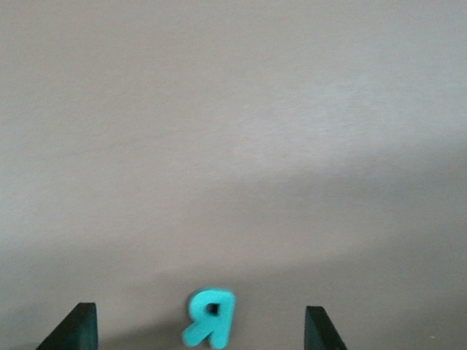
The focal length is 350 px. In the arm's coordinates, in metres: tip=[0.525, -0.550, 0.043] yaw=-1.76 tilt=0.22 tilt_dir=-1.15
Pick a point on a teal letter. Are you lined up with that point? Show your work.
Teal letter: at (210, 319)
Spot straight below the gripper: (193, 299)
Gap right in the picture ≈ 0.009 m
Gap up in the picture ≈ -0.011 m
Picture right, in the arm's axes = (cos(yaw), sin(yaw)) = (cos(-1.76), sin(-1.76)) = (-0.188, -0.982)
Picture up, in the arm's axes = (-sin(yaw), cos(yaw)) = (0.982, -0.188)
Move = gap right * picture right + gap up * picture up = 0.009 * (-0.188, -0.982) + (-0.011) * (0.982, -0.188) = (-0.012, -0.007) m
Goal = tip + move = (0.525, -0.550) + (-0.012, -0.007) = (0.513, -0.557) m
Length of the move = sqrt((-0.012)^2 + (-0.007)^2) = 0.014 m
Lined up (within 0.02 m)? 0.014 < 0.02, so yes
